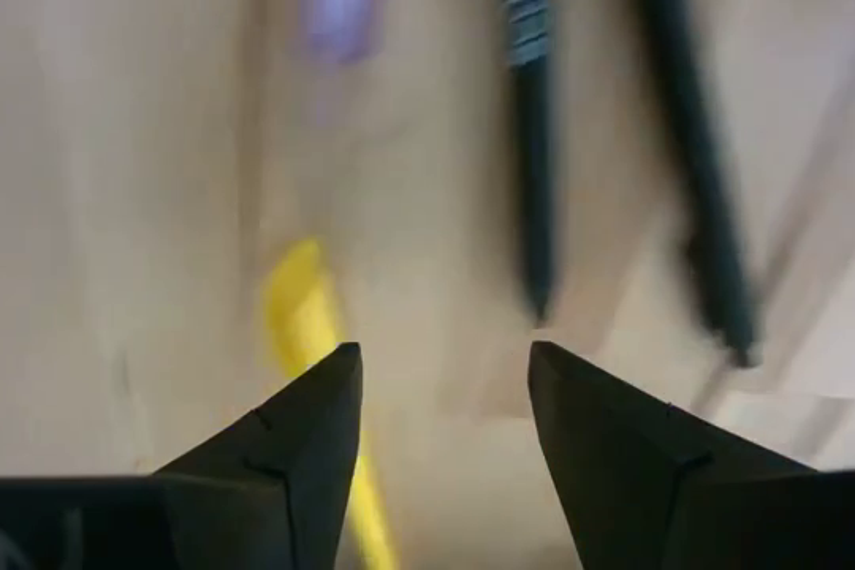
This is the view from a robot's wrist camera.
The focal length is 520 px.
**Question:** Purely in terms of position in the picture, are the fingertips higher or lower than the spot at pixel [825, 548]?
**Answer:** Higher.

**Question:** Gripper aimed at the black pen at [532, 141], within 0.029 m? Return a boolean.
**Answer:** False

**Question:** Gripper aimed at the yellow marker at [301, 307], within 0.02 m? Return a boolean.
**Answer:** False

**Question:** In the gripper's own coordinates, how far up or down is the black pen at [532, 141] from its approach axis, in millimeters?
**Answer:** 46 mm up.

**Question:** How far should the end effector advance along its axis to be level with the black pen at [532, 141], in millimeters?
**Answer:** About 16 mm.

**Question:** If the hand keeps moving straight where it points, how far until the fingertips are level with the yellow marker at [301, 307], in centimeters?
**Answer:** About 1.8 cm.

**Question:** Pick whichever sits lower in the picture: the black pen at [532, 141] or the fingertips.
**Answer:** The fingertips.

